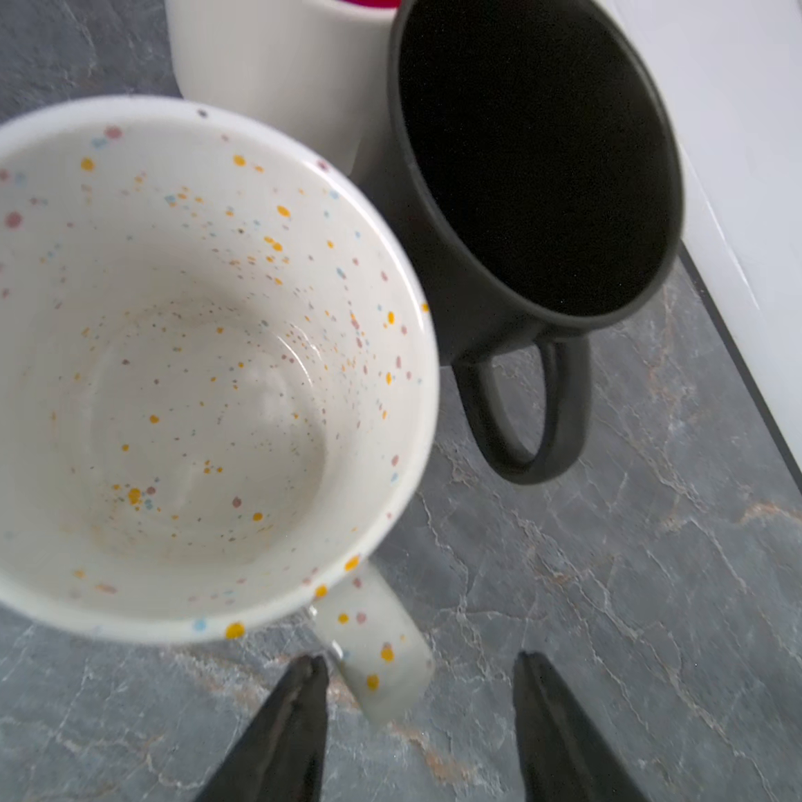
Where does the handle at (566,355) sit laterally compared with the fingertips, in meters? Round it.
0.04 m right, roughly.

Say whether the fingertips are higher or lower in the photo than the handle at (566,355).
The fingertips are lower in the photo.

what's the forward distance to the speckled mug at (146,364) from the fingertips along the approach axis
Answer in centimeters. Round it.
Approximately 7 cm.

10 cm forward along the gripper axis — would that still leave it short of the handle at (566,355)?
No.

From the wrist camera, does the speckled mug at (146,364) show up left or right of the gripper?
Left for the speckled mug at (146,364).

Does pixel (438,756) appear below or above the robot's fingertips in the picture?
In the picture, pixel (438,756) is below the robot's fingertips.

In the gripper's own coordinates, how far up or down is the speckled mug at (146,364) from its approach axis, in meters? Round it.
The gripper should go 0.04 m up.

